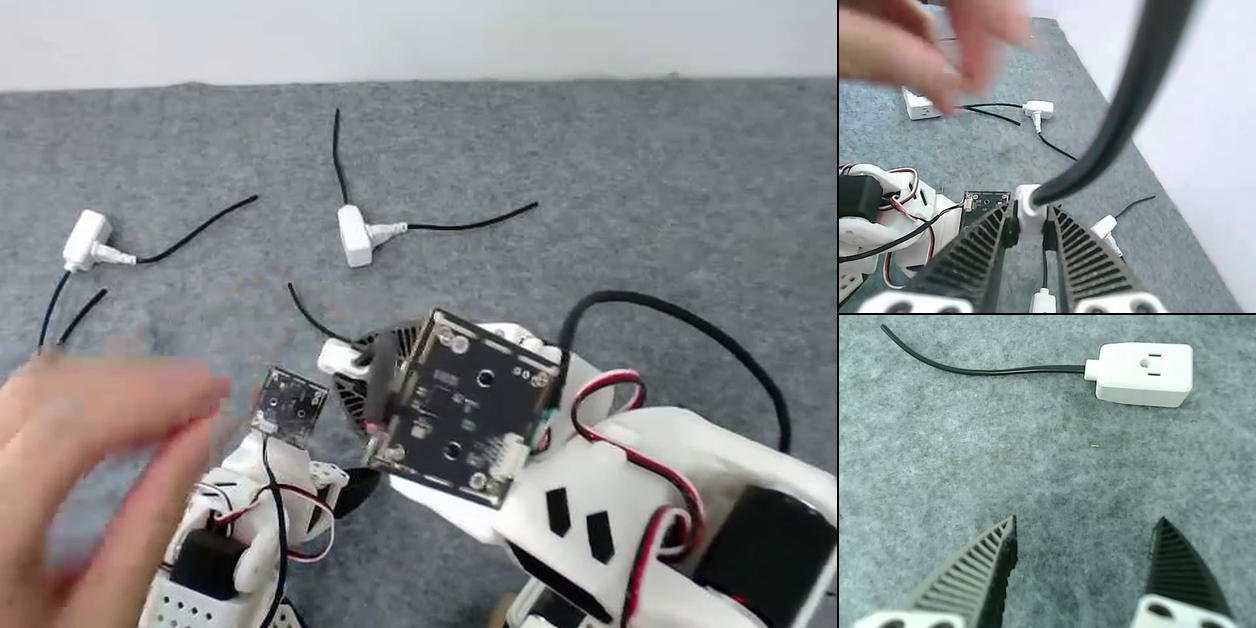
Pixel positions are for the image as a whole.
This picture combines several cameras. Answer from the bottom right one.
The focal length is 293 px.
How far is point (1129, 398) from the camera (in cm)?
16.6
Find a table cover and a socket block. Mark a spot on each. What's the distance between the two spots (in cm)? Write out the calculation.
Table cover: at (969, 458), depth ≈ 16.4 cm
Socket block: at (1144, 374), depth ≈ 15.6 cm
Offset in the image plane ≈ 10.4 cm
Depth offset = 16.4 - 15.6 = 0.8 cm
Straight-line distance = sqrt(offset in the image plane^2 + depth offset^2) = sqrt(10.4^2 + 0.8^2) = 10.4 cm
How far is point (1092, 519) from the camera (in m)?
0.153
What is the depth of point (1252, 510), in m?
0.153
